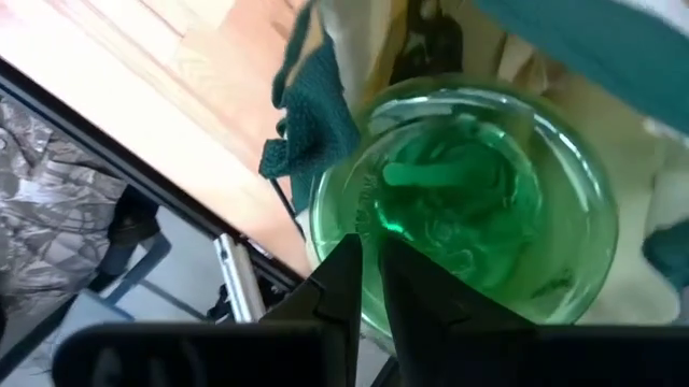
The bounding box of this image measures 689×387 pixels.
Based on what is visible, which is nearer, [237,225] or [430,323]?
[430,323]

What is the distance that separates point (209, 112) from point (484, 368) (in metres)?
0.25

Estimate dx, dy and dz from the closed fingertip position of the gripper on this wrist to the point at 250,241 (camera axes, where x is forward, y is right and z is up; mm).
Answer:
(214, -96, -26)

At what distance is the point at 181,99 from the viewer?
0.25 metres

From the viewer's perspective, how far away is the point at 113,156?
0.933ft

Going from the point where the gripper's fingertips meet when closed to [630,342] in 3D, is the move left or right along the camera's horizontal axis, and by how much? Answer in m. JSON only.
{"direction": "right", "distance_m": 0.018}

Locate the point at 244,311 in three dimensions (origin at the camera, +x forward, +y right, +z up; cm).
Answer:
(29.6, -8.3, -10.0)

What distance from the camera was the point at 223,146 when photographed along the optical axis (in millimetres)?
265

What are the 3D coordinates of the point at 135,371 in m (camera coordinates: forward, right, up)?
(0.035, -0.021, -0.018)

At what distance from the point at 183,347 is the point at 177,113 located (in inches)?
9.98

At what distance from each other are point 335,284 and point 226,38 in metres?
0.20

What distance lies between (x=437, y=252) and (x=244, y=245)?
24.4 centimetres

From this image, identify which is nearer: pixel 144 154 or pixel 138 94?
pixel 138 94

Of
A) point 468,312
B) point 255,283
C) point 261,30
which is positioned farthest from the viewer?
point 255,283

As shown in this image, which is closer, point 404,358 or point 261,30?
point 404,358

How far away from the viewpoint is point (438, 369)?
0.06 metres

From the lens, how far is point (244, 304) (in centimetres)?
29.8

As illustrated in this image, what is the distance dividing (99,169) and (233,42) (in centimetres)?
17.3

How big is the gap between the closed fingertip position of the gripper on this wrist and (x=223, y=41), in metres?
0.18

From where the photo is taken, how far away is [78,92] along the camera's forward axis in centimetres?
25.4

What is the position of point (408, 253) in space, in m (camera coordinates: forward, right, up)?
(0.090, 0.017, -0.015)

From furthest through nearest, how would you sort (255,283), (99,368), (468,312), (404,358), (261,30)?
(255,283) > (261,30) > (404,358) > (468,312) > (99,368)

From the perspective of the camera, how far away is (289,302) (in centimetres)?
6.5

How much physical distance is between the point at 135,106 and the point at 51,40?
0.06 meters

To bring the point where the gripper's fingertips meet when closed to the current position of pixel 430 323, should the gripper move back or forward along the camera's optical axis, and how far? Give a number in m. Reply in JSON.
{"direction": "back", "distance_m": 0.042}

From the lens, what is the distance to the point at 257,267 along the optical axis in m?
0.33

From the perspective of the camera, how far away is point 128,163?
28.5 cm
